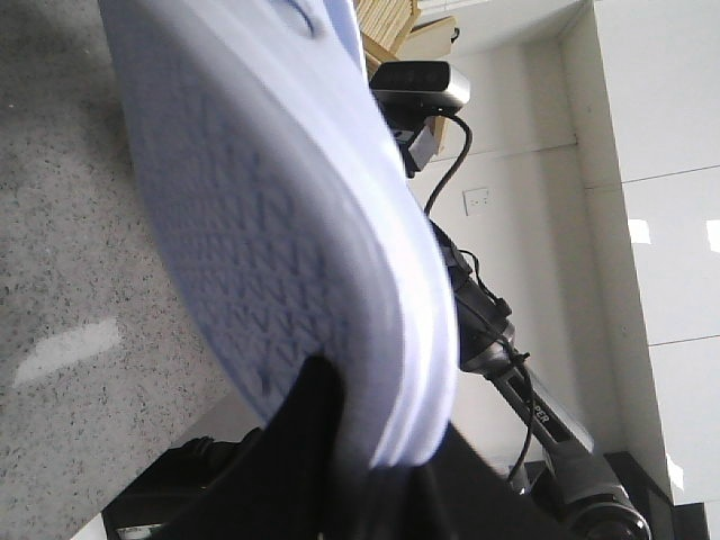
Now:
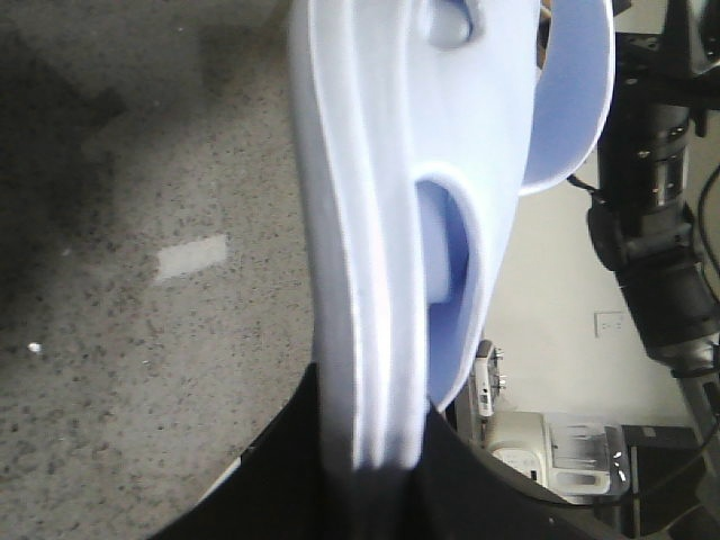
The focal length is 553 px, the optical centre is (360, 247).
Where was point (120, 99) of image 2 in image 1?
out of view
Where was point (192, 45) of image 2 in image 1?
[21, 118]
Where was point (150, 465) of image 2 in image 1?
out of view
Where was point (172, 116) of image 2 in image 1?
out of view
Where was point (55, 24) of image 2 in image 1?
out of view
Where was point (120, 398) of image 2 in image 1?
out of view
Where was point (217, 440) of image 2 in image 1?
[57, 513]
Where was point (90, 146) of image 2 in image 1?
out of view
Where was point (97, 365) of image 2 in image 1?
out of view
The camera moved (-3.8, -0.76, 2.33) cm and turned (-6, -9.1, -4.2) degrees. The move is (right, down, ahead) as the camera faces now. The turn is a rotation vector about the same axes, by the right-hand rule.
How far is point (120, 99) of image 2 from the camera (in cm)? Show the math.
Same point in image 1: out of view, so can't triangulate
Estimated depth ≈ 23.2 cm
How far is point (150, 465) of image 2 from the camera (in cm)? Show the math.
Same point in image 1: out of view, so can't triangulate
Estimated depth ≈ 23.3 cm
